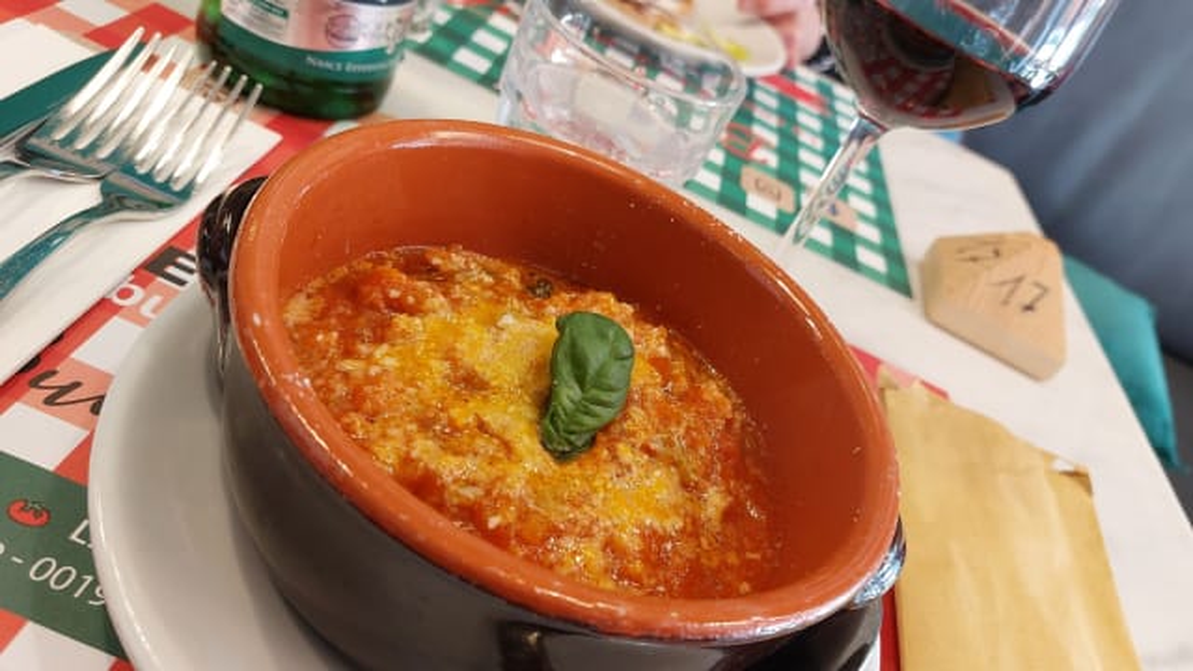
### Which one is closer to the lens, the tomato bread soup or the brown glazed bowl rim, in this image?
the brown glazed bowl rim

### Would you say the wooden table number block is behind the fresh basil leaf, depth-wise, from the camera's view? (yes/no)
yes

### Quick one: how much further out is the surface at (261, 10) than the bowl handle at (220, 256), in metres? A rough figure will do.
0.13 m

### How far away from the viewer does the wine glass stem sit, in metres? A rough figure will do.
0.49 m

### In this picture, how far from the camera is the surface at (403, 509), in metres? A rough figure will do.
0.26 m

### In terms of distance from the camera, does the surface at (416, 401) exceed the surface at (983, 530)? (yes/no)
no

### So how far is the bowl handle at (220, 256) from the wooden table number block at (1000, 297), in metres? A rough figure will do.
0.36 m

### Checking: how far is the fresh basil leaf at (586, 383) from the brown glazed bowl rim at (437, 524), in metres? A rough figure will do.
0.07 m

